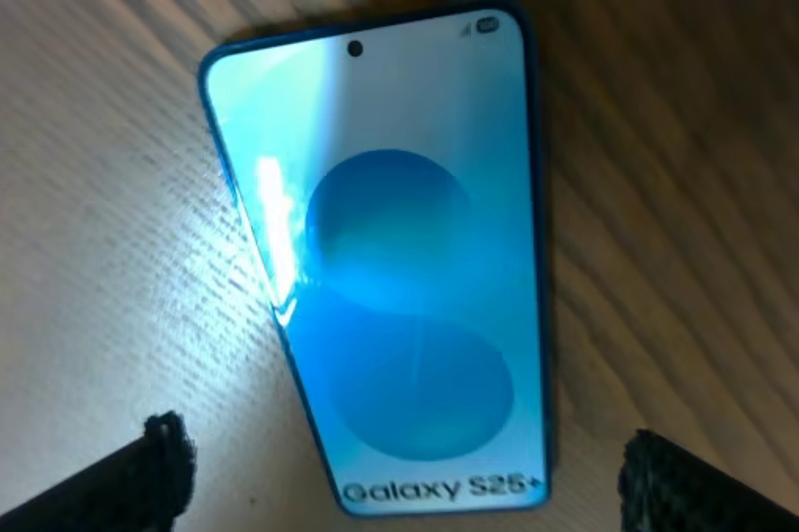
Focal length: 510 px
Tell me how to nudge the arm so it's aiming right at the phone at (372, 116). (Unit: mm) Use signs: + is right and down. -7, -55
Estimate how much forward motion is left before the fingertips draw even with the phone. (Unit: mm) 51
